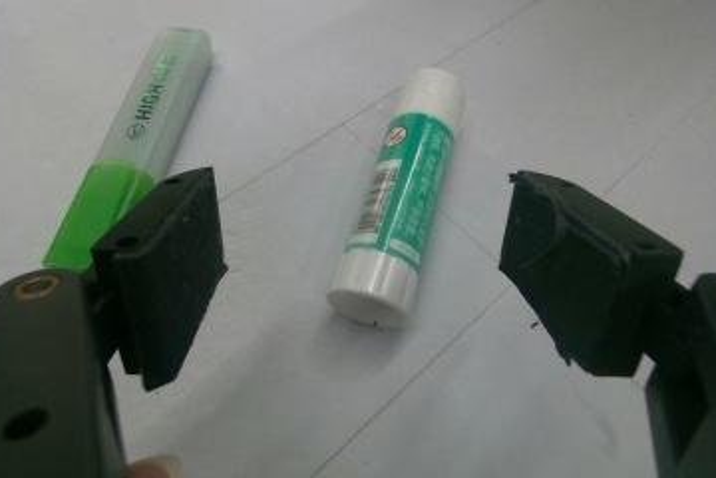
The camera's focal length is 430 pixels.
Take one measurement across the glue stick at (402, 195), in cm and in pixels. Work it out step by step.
Actual size ~ 2.1 cm
Edges: (370, 185), (434, 206)
Apparent size = sqrt((434 - 370)**2 + (206 - 185)**2) = 67 px
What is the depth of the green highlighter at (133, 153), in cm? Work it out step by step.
Actual size ~ 2.3 cm
Edges: (106, 139), (166, 170)
Apparent size = sqrt((166 - 106)**2 + (170 - 139)**2) = 68 px
Depth = focal length * actual size / apparent size = 430 * 2.3 / 68 = 14.5 cm
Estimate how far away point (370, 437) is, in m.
0.12
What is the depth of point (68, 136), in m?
0.18
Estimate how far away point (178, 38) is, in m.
0.18
